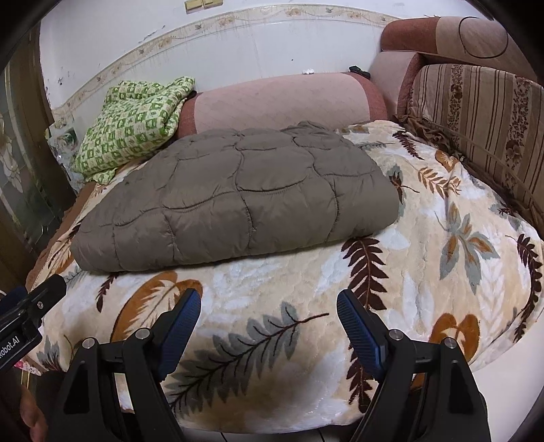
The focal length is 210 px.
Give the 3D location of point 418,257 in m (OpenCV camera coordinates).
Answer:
(0.196, 0.031, 0.221)

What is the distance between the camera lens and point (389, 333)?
70 millimetres

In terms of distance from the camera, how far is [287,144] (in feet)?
0.981

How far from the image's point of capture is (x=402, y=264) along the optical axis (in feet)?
0.731

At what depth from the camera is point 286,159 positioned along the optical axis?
0.260 metres

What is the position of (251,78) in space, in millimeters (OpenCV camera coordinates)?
(-78, -704, 757)

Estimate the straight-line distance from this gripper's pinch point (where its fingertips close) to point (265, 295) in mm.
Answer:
106

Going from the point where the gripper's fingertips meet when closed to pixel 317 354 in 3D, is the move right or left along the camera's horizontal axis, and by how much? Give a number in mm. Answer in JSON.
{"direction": "right", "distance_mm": 45}

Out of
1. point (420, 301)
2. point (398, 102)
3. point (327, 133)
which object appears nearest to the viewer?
point (420, 301)

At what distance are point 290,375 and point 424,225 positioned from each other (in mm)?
277

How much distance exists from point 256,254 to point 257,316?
0.260 ft

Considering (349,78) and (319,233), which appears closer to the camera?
(319,233)

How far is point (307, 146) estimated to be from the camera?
0.962ft

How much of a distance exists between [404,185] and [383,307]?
0.253 meters

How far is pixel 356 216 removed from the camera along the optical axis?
0.232 metres

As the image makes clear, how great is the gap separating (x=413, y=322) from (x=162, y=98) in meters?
0.863

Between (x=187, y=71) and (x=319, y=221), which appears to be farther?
(x=187, y=71)

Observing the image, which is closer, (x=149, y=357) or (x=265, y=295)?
(x=149, y=357)

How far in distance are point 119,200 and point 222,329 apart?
0.832 feet

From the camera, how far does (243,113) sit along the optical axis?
0.614 meters

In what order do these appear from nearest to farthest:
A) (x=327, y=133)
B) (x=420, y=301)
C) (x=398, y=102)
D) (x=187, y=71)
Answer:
1. (x=420, y=301)
2. (x=327, y=133)
3. (x=398, y=102)
4. (x=187, y=71)

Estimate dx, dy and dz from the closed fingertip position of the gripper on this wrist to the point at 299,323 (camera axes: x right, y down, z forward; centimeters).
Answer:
(3.0, 5.5, 6.9)

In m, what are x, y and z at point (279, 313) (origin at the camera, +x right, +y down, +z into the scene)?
(0.011, 0.085, 0.210)

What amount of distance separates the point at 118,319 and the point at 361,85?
967mm

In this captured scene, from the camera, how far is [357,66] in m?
0.696

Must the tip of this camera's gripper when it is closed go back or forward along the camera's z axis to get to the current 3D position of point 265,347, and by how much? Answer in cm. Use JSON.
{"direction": "forward", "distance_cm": 5.6}

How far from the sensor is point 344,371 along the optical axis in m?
0.155
